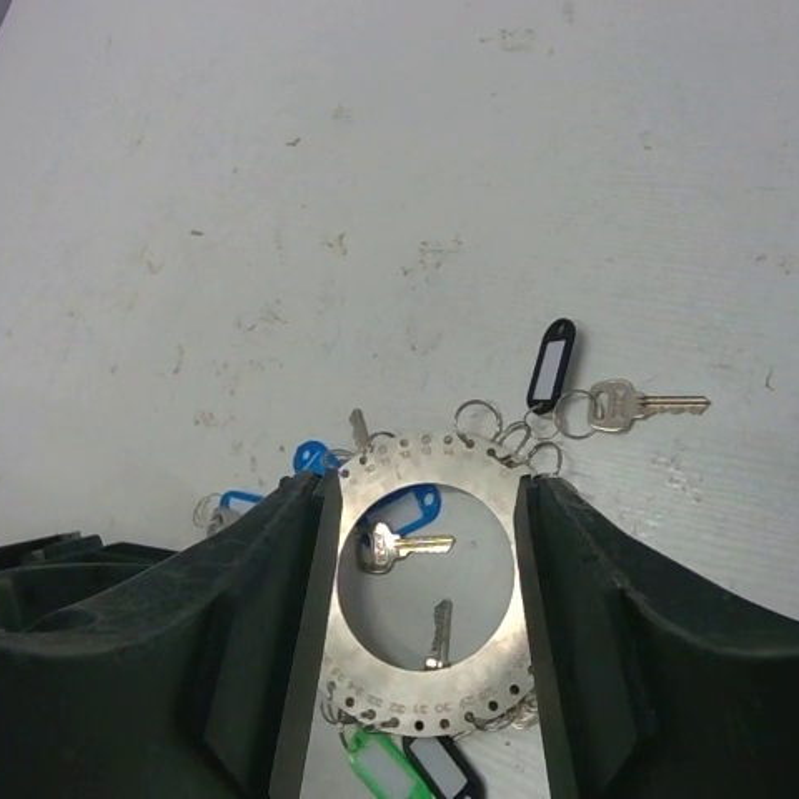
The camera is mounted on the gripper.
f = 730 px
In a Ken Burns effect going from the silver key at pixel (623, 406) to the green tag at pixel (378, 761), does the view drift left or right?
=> left
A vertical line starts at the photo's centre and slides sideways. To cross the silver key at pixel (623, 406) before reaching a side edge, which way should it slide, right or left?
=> right
